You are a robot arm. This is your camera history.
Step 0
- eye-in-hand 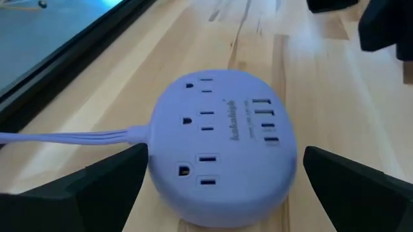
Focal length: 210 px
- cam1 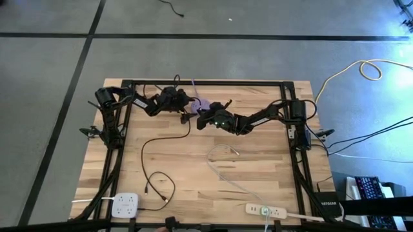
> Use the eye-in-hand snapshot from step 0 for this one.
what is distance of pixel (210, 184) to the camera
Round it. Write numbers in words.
Four inches.
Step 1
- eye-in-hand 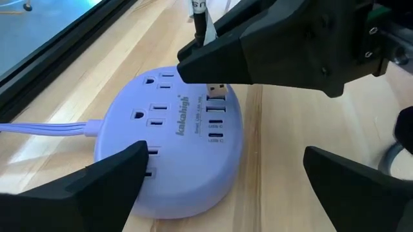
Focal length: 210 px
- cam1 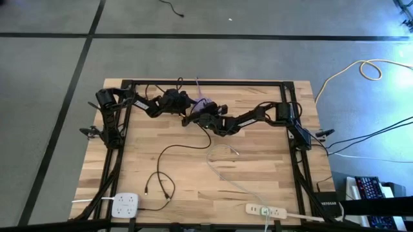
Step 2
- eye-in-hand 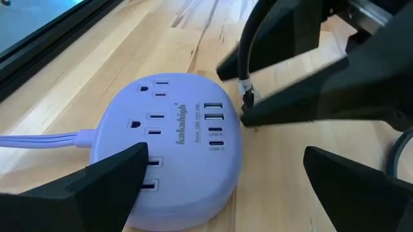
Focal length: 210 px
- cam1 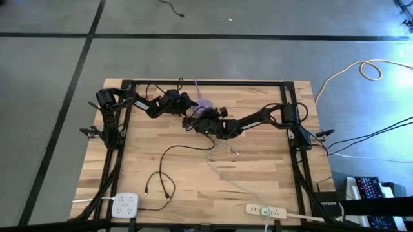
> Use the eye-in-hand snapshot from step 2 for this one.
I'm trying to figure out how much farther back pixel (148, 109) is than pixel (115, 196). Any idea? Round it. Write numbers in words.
Two inches.
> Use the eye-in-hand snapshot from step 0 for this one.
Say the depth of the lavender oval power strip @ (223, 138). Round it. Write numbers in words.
Five inches.
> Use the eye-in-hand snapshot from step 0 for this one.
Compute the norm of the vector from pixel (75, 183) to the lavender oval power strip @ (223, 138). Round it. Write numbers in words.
Three inches.
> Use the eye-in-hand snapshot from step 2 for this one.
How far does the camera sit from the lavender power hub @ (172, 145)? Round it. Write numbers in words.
Five inches.
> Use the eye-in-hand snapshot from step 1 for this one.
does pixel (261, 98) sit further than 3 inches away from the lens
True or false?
True.
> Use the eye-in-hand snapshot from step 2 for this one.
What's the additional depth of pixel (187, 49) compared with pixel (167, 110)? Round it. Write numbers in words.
Four inches.
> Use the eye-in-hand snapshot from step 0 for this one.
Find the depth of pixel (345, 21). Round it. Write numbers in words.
Eleven inches.
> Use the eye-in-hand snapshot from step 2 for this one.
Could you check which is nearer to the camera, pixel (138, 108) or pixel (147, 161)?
Pixel (147, 161).
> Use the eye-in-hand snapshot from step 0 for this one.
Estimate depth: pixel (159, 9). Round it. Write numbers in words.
Twelve inches.
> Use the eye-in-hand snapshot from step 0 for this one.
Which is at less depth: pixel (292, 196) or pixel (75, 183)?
Pixel (75, 183).
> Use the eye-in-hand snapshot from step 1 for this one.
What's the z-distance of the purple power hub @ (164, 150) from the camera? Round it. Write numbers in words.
Four inches.
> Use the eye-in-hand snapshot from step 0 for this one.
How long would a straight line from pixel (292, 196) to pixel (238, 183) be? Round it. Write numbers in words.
Two inches.
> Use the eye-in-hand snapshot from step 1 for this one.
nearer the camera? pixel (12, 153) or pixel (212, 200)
Pixel (212, 200).
